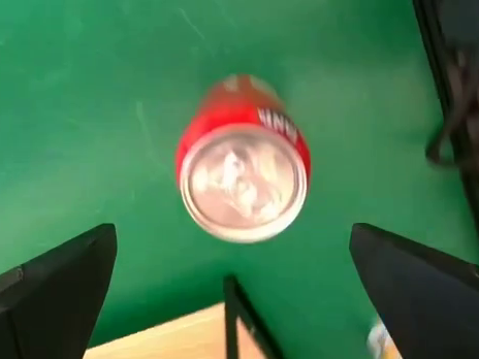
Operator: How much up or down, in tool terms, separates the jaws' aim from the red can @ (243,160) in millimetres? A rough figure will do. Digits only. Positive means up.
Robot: 15
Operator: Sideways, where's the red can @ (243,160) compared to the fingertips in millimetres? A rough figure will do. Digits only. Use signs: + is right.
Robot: 3
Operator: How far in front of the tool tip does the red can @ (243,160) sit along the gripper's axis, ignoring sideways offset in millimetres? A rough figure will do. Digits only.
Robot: 44
